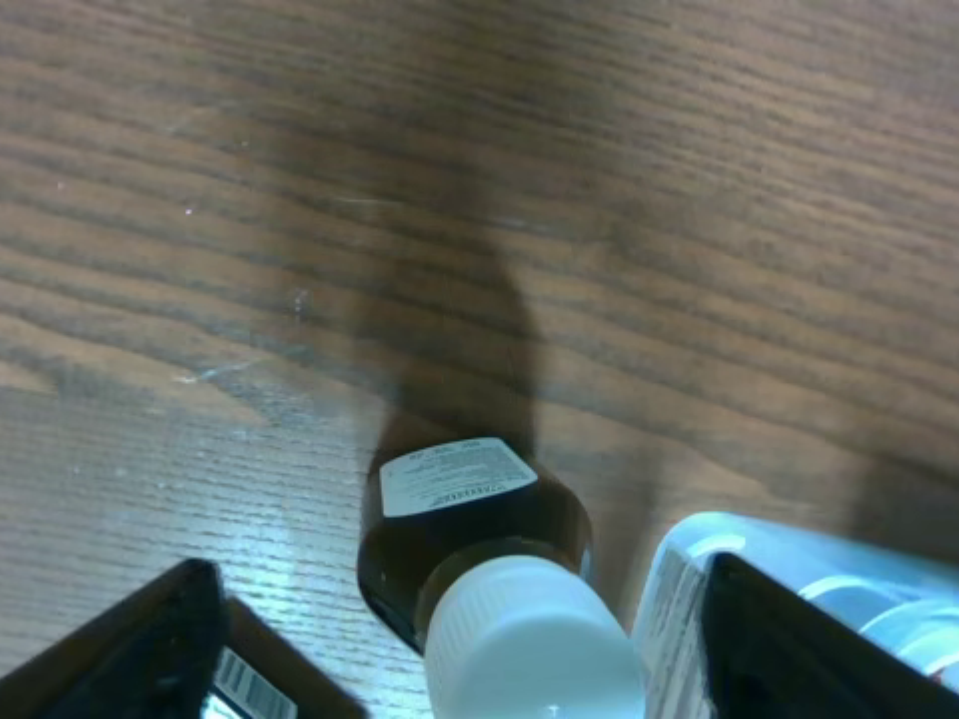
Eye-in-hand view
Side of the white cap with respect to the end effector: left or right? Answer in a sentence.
That's right.
